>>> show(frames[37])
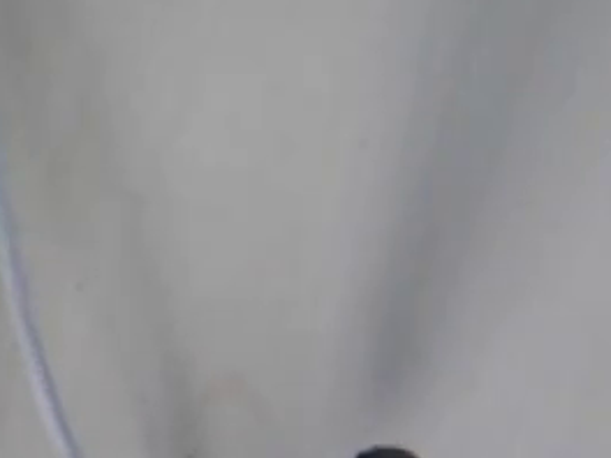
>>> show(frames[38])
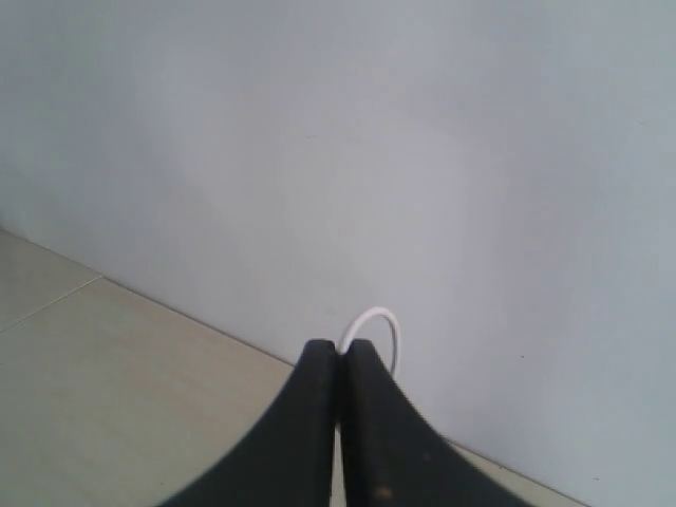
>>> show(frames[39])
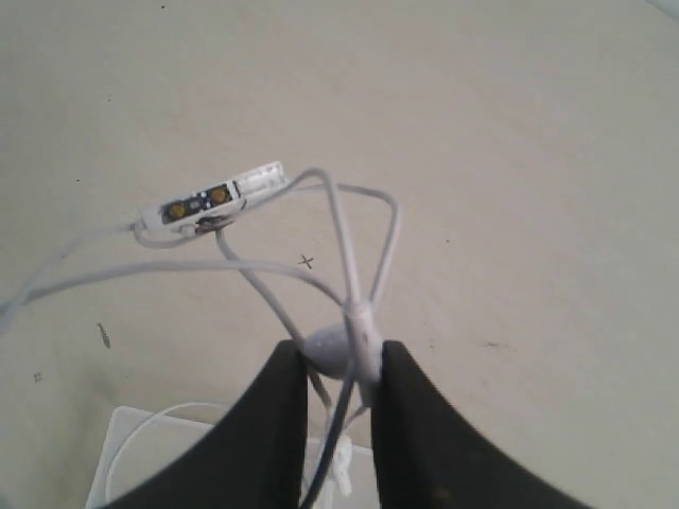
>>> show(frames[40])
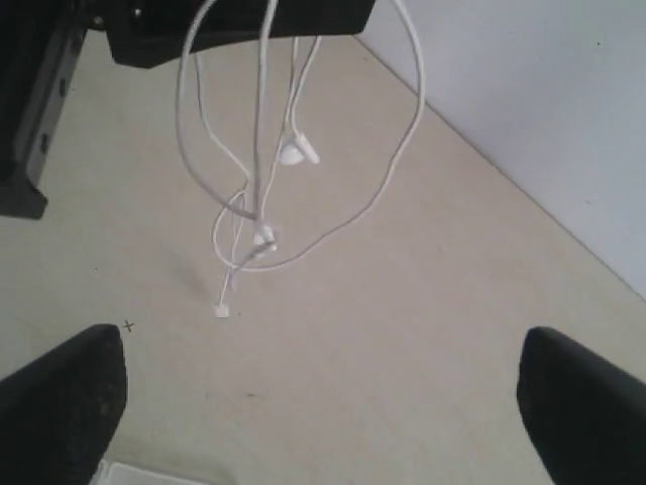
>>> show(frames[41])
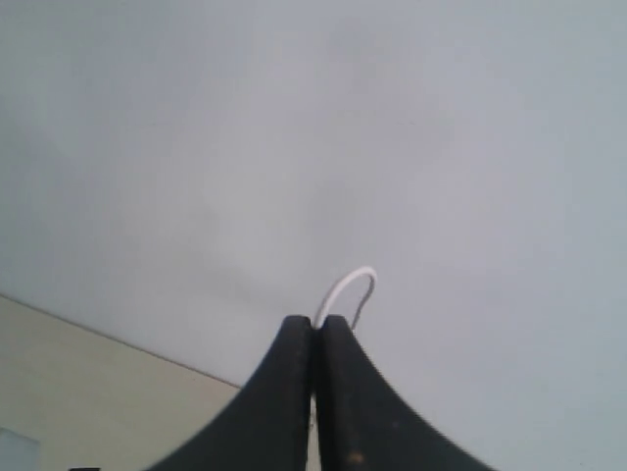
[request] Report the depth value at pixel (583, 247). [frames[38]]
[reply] About 44.4 cm
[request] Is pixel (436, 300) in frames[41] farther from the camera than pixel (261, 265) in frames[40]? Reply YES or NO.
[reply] YES
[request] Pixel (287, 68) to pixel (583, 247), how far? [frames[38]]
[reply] About 33.1 cm
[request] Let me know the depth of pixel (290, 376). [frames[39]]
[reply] About 9.4 cm
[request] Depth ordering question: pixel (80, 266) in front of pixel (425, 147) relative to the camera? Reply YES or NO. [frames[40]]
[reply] YES
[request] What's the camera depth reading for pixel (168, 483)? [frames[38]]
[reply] About 60.8 cm
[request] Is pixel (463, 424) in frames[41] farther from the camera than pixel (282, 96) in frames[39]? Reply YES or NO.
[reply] YES
